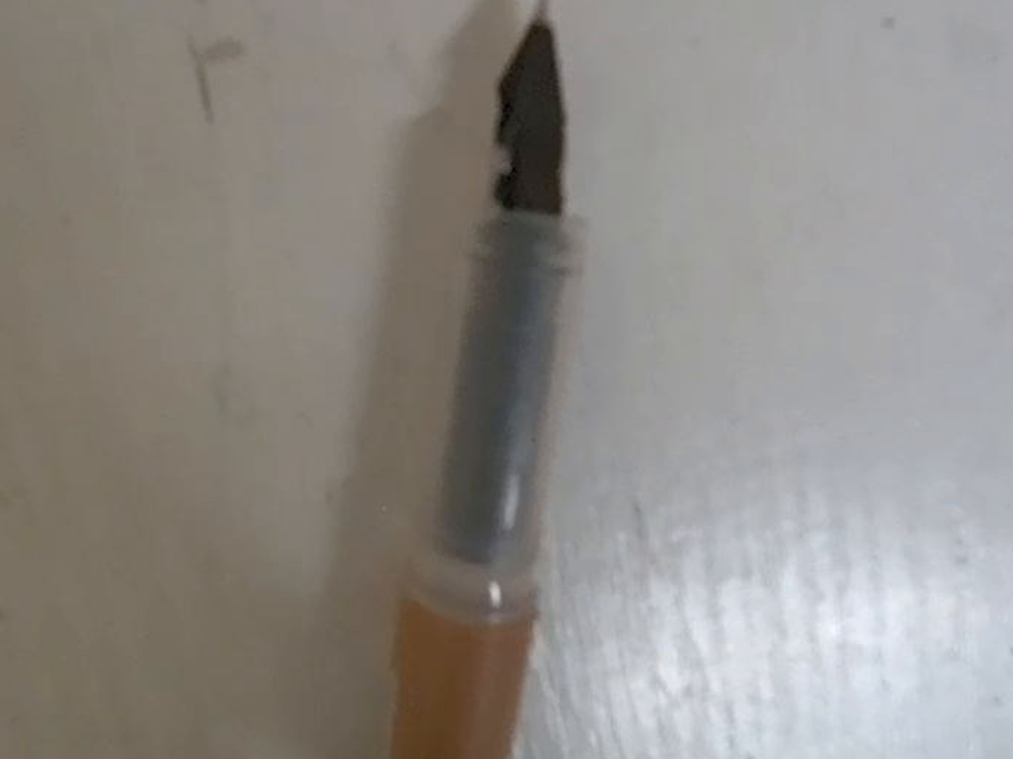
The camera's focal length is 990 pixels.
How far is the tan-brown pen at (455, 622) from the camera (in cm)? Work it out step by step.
Actual span ≈ 1.2 cm
Endpoints: (398, 613), (531, 635)
Span in pixels = √((531 - 398)² + (635 - 613)²) = 135 px
Distance = focal length × actual span / span in pixels = 990 × 1.2 / 135 = 8.8 cm
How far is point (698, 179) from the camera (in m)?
0.084
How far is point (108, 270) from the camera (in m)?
0.083
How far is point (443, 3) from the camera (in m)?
0.080
